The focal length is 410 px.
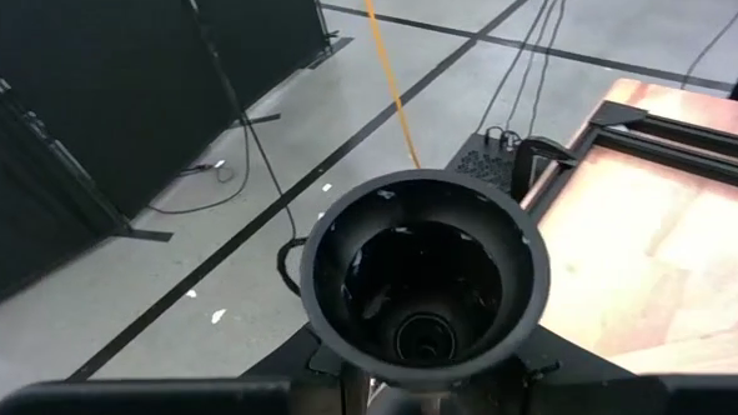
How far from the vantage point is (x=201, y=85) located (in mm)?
2028

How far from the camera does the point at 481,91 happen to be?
2207mm

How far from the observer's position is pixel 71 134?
1591 millimetres

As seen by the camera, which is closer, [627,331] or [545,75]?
[627,331]

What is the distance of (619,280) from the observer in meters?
0.433

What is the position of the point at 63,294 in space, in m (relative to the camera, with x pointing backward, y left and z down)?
(-1.693, 1.317, 0.374)

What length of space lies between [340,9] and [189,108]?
178.2 centimetres

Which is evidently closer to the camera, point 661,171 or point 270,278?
point 661,171

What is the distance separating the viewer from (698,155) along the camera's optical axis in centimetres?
51.2

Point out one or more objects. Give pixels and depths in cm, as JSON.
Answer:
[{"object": "cup", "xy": [423, 283], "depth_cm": 9.9}]

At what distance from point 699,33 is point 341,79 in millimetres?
1988

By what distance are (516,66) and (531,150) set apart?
1.979m

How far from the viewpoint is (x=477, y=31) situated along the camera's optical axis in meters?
2.636

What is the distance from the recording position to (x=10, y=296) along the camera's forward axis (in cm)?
172.8

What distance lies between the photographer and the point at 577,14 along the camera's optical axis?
2.559 metres

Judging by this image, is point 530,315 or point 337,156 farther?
point 337,156

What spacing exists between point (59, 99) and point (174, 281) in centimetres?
82.0

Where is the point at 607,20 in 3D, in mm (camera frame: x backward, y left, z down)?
(-2454, -1434, -1122)
